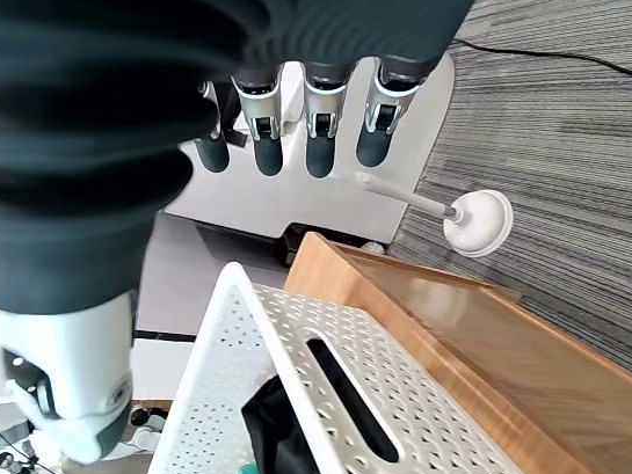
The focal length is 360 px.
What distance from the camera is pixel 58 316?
0.066m

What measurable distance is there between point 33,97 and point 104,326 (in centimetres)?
4.8

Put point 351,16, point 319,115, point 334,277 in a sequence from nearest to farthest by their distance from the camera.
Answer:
1. point 351,16
2. point 319,115
3. point 334,277

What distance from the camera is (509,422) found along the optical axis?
0.628 feet

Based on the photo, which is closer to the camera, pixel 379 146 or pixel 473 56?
pixel 379 146

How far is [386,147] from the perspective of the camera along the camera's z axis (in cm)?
18.1

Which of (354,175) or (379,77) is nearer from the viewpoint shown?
(379,77)

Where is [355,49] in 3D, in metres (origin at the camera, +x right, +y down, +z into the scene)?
(0.009, -0.042, 0.085)

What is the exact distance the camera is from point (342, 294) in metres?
0.368

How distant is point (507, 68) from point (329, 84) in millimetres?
786

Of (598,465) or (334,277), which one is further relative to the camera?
(334,277)

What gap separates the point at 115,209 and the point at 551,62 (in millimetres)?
845

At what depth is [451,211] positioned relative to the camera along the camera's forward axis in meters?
0.720

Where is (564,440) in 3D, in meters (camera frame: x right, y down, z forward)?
(0.117, 0.097, 0.176)

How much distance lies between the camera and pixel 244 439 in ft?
1.215

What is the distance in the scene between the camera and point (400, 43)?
0.087 m

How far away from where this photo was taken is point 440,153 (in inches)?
33.88

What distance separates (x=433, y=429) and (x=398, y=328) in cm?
10.6

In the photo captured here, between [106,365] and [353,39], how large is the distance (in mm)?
91

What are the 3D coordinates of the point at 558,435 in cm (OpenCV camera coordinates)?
(11.6, 9.6, 17.9)

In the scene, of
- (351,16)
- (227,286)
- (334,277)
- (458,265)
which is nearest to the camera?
(351,16)

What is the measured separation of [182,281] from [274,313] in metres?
0.417

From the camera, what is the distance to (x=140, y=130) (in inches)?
2.19
